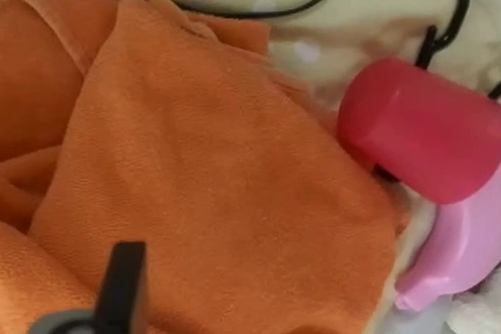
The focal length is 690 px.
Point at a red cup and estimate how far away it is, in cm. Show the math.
Pixel: (422, 125)
Edges: (346, 93), (497, 168)
Size in pixels = √((497 − 346)² + (168 − 93)²) = 169 px
True size ≈ 10.3 cm
Depth = focal length × true size ÷ size in pixels = 690 × 10.3 ÷ 169 = 42.1 cm
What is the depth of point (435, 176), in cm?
40.8
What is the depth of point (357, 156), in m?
0.425
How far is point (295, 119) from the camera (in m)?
0.385
